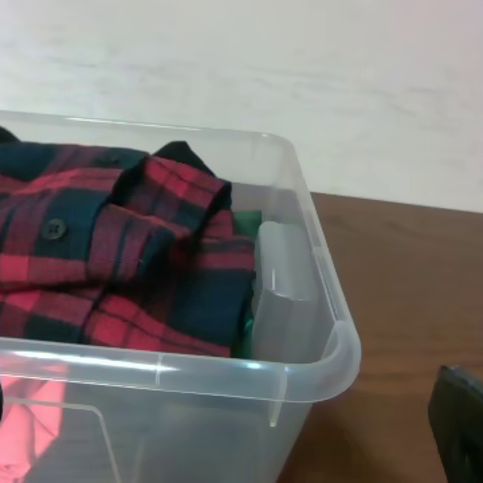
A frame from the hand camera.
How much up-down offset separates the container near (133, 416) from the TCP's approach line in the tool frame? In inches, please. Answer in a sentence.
In gripper coordinates, the vertical delta from the gripper's pointing axis to the container near (133, 416) is 2.5 inches down.

